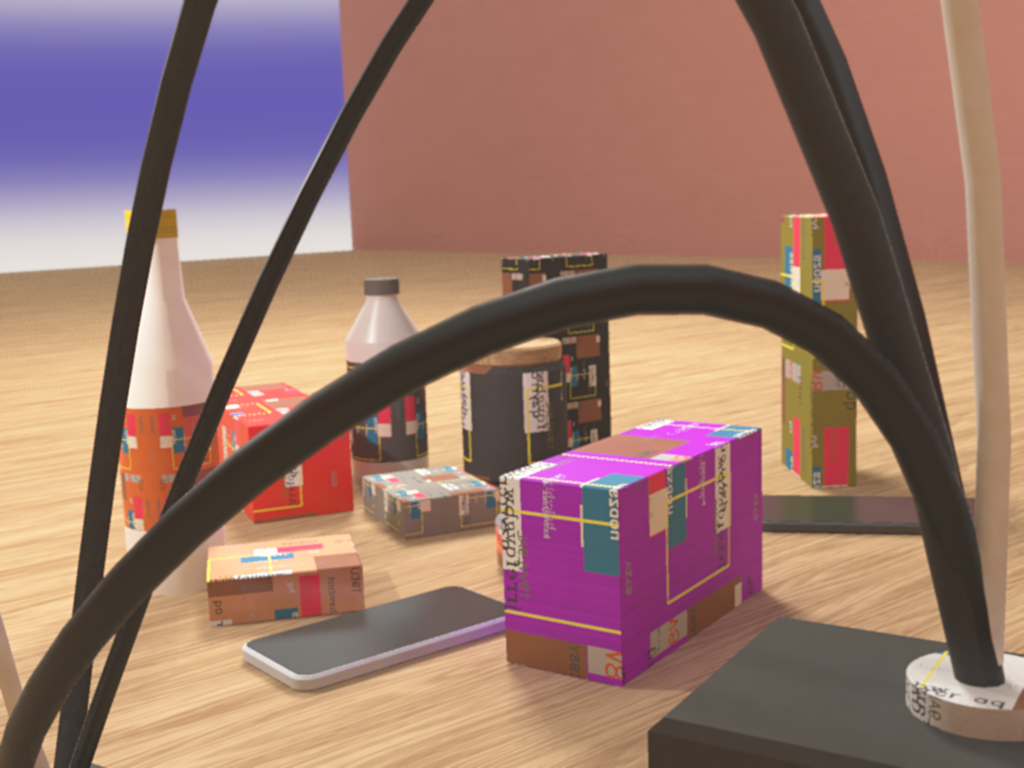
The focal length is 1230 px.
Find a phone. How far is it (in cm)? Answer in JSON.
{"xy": [376, 638], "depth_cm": 63.7}
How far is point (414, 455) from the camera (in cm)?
104.0
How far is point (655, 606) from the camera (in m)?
0.606
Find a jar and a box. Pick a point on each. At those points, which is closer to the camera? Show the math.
Jar: at (514, 409), depth ~ 97.9 cm
Box: at (284, 580), depth ~ 69.3 cm
Comparison: 69.3 < 97.9
Closer: box
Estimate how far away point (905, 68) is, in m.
3.629
